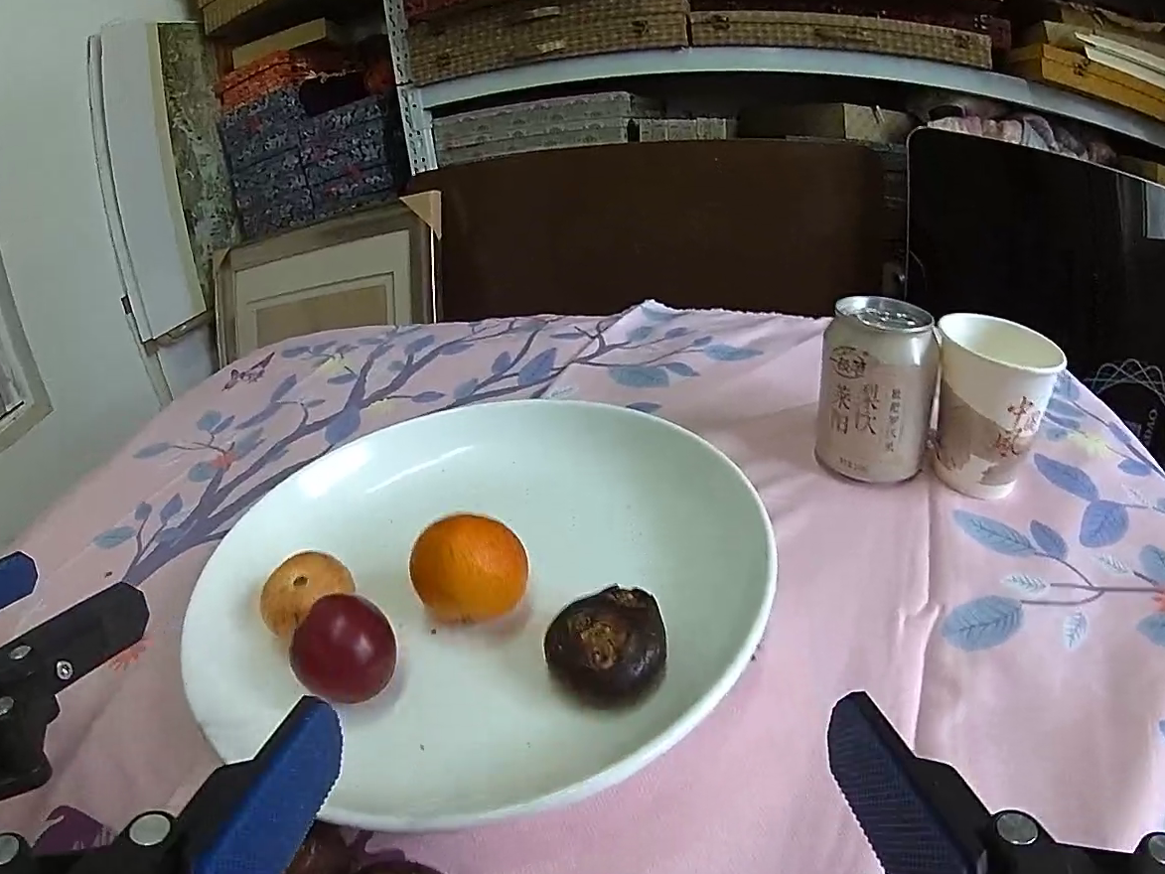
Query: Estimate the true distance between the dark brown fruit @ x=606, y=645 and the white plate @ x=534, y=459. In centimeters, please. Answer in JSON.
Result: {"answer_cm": 15.3}
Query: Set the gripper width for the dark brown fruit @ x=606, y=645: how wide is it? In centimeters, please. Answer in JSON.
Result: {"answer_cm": 4.2}
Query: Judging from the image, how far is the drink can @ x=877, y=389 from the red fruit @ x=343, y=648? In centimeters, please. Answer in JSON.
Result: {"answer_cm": 26.3}
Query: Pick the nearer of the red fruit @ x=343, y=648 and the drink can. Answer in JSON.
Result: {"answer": "red fruit"}
